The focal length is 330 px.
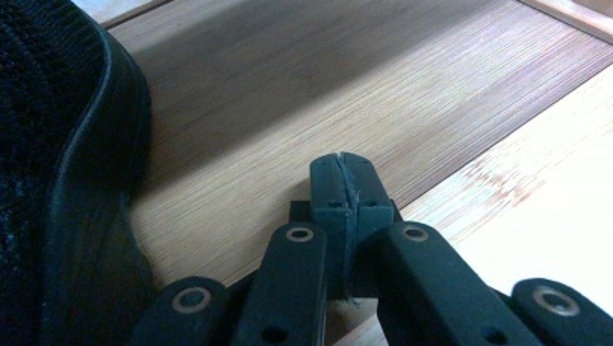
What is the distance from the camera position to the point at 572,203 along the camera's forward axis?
0.350 ft

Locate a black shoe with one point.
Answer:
(55, 179)

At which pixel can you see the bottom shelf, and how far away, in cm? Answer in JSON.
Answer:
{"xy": [304, 74], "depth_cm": 15.2}

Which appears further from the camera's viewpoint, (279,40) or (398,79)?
(279,40)

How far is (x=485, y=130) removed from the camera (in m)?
0.122

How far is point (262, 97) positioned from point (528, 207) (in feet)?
0.366

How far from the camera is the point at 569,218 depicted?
10.4 centimetres

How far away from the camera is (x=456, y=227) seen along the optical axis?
101 millimetres

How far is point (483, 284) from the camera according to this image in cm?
5.6

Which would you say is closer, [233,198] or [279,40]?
[233,198]

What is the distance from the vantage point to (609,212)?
0.104 metres

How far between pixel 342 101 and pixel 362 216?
77 mm

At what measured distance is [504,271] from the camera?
0.099 metres

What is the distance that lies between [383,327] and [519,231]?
6.1 cm

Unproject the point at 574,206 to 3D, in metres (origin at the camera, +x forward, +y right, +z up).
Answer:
(0.106, 0.088, -0.011)

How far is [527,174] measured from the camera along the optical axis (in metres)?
0.106

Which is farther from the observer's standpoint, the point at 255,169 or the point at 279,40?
the point at 279,40

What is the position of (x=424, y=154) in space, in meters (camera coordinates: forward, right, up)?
(0.120, 0.043, 0.007)

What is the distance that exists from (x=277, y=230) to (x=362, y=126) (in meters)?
0.072
